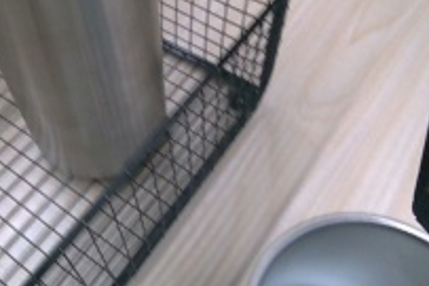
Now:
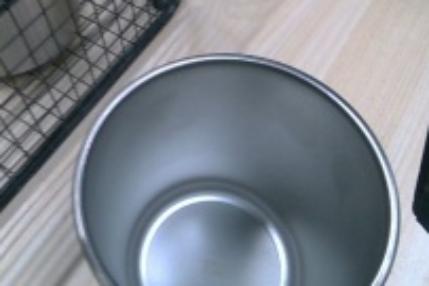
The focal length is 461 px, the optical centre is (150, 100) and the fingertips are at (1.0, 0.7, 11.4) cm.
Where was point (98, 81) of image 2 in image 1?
[184, 182]
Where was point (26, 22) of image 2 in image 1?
[122, 126]
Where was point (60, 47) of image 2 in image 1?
[148, 148]
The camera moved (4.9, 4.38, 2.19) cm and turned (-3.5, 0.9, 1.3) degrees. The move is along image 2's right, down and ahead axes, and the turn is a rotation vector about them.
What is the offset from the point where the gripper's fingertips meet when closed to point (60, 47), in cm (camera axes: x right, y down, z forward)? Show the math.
Same point in image 1: (148, 148)
Lens distortion: small
Corrected for the turn = (148, 148) rotated by (3.5, -0.9, -1.3) degrees = (142, 120)
Disparity in x = 142 − 60 = 82 px
Pixels from centre = 142 − 150 = -8 px
Depth = (focal length × move right − pixels from centre × move ahead) / disparity = (461 × 4.9 − (-8) × 2.19) / 82 = (2258.9 − (-17.52)) / 82 = 2276.42 / 82 = 27.8 cm
Right of the camera = (x − centre x) × depth / focal length = (60 − 150) × 27.8 / 461 = -5.4 cm
Down from the camera = (y − centre y) × depth / focal length = (47 − 100) × 27.8 / 461 = -3.2 cm
From the fingertips = (right, down, depth) − fingertips = (-5.4, -3.2, 27.8) − (1.0, 0.7, 11.4) = (-6.4, -3.9, 16.4) cm
Would closing now pinch that exact spot? no
